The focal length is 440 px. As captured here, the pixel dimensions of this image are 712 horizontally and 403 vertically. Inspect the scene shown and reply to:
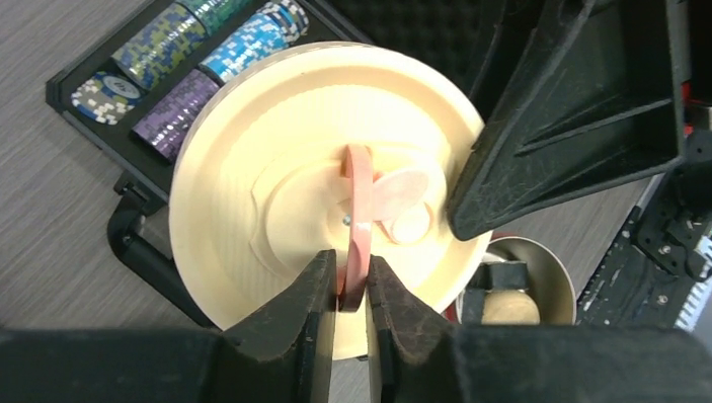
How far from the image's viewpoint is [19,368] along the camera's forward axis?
32 millimetres

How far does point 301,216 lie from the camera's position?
14.7 cm

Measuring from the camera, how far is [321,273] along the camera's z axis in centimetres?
12.0

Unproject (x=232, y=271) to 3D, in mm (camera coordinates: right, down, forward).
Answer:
(-43, 25, 152)

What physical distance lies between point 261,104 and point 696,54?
5.47 inches

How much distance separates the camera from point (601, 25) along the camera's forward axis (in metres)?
0.136

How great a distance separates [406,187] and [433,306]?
2.10 inches

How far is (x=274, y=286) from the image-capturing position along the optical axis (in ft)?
0.518

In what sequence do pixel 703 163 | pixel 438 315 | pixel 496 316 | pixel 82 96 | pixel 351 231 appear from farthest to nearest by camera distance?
pixel 703 163
pixel 496 316
pixel 82 96
pixel 351 231
pixel 438 315

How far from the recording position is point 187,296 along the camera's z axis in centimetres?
35.2

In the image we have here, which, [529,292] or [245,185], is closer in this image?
[245,185]

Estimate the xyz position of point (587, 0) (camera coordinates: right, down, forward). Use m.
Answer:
(0.064, -0.056, 0.121)

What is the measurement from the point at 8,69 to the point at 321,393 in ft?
1.404

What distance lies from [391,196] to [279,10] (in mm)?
279

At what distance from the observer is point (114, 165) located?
37.7 centimetres

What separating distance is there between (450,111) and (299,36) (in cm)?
27.6

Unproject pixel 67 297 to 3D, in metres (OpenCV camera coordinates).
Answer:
(-0.234, 0.078, 0.351)

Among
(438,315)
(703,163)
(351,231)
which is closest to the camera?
(438,315)

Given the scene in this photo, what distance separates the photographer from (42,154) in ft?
1.201

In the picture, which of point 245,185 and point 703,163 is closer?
point 245,185

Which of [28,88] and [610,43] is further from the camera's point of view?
[28,88]

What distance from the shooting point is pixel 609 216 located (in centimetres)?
48.2

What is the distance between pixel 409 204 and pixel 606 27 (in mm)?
83
